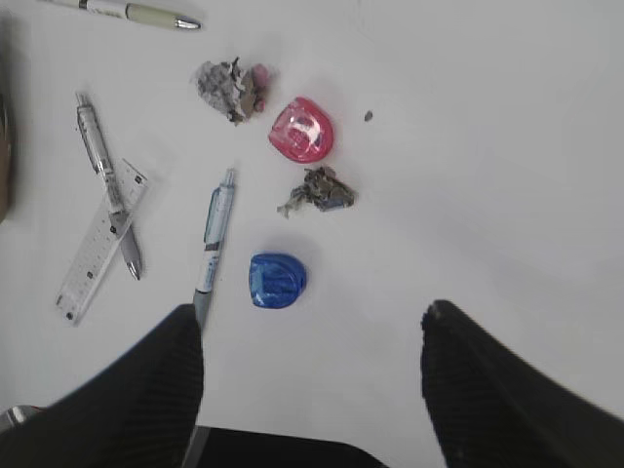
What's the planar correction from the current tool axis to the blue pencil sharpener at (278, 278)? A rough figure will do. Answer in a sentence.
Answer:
The sideways and vertical offset from the gripper's axis to the blue pencil sharpener at (278, 278) is 2cm to the left and 11cm down.
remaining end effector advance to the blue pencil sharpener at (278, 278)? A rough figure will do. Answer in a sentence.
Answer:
Measured along the approach axis, the fingertips are short of the blue pencil sharpener at (278, 278) by 19cm.
